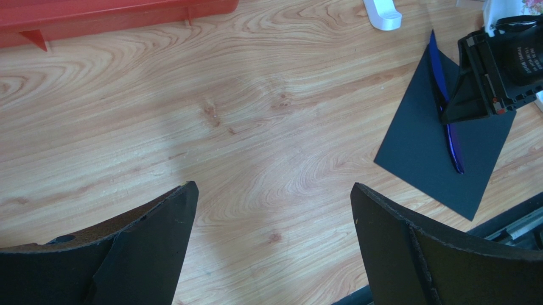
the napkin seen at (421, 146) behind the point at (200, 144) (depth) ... 8 cm
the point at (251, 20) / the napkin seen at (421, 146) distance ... 29 cm
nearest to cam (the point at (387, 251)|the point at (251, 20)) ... The point at (387, 251)
